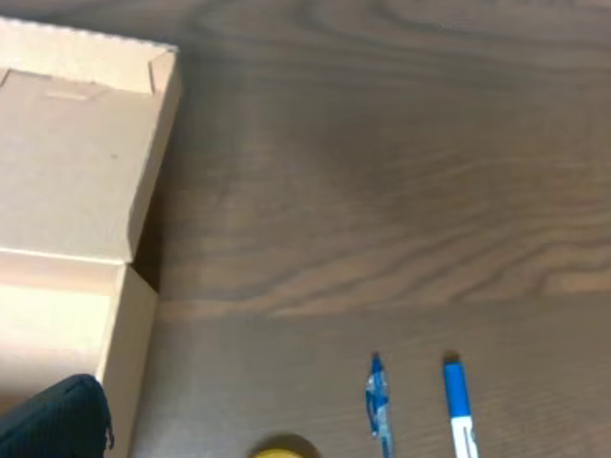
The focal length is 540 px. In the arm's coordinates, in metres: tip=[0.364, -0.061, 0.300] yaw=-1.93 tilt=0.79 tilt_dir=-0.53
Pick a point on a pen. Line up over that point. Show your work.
Pen: pixel (375, 386)
Where the gripper would land: (290, 413)
Gap right in the image ≈ 0.060 m
Gap up in the image ≈ 0.019 m
Image right, in the arm's axes = (cos(yaw), sin(yaw)) = (cos(-1.93), sin(-1.93)) = (-0.352, -0.936)
Image up, in the arm's axes = (-sin(yaw), cos(yaw)) = (0.936, -0.352)
Move = gap right × image right + gap up × image up = 0.060 × (-0.352, -0.936) + 0.019 × (0.936, -0.352) = (-0.003, -0.063) m
Goal = tip + move = (0.364, -0.061) + (-0.003, -0.063) = (0.361, -0.124) m
Length of the move = √((-0.003)² + (-0.063)²) = 0.063 m
Lined up before moving (within 0.02 m)? 0.063 ≥ 0.02, so no
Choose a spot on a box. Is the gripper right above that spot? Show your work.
Box: pixel (7, 114)
Where the gripper would land: (290, 413)
Gap right in the image ≈ -0.189 m
Gap up in the image ≈ 0.177 m
Image right, in the arm's axes = (cos(yaw), sin(yaw)) = (cos(-1.93), sin(-1.93)) = (-0.352, -0.936)
Image up, in the arm's axes = (-sin(yaw), cos(yaw)) = (0.936, -0.352)
Move = gap right × image right + gap up × image up = -0.189 × (-0.352, -0.936) + 0.177 × (0.936, -0.352) = (0.232, 0.115) m
Goal = tip + move = (0.364, -0.061) + (0.232, 0.115) = (0.596, 0.054) m
Length of the move = √(0.232² + 0.115²) = 0.259 m
Lined up (within 0.02 m)? 0.259 ≥ 0.02, so no
